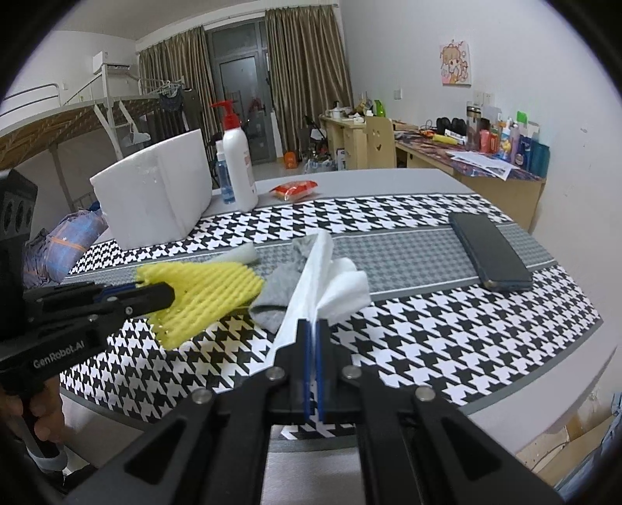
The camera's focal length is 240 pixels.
1. i need the depth for the dark phone at x=490, y=251
(A) 0.45 metres (B) 0.12 metres (C) 0.23 metres (D) 0.86 metres
C
2. i need the depth for the white tissue at x=331, y=280
(A) 0.07 metres (B) 0.14 metres
B
3. i need the depth for point x=159, y=358
(A) 0.33 metres (B) 0.18 metres
B
4. i need the depth for point x=173, y=105
(A) 2.05 metres (B) 1.31 metres
A
